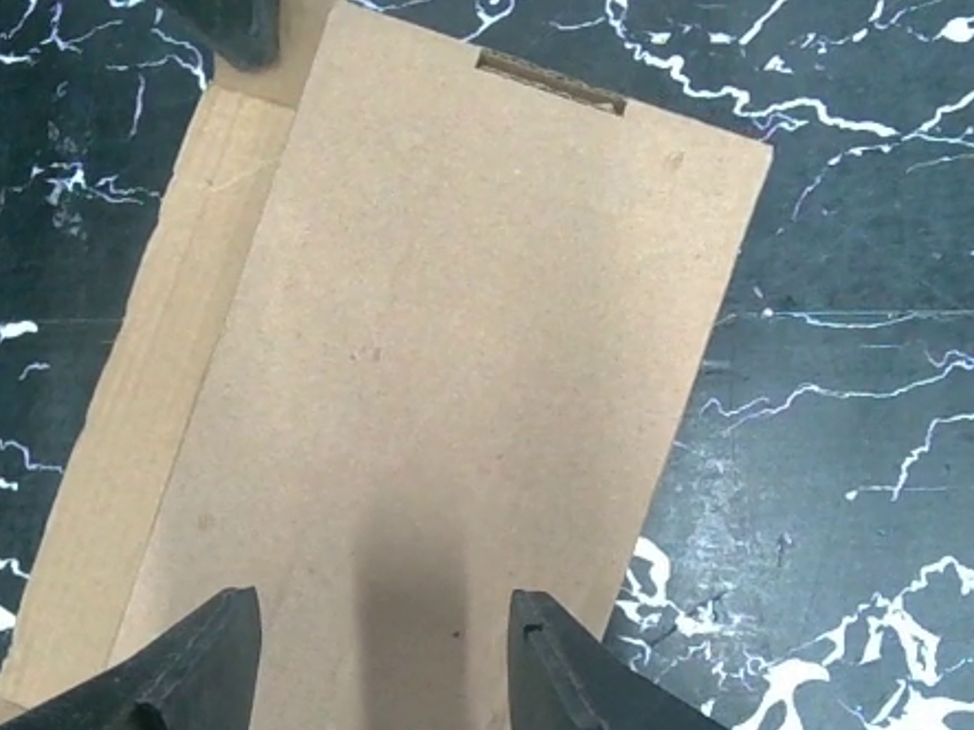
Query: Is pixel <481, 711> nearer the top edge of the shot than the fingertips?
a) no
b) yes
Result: a
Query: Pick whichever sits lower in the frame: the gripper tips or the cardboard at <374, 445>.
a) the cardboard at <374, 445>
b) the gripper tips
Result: b
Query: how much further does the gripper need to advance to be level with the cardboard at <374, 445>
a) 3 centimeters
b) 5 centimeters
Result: b
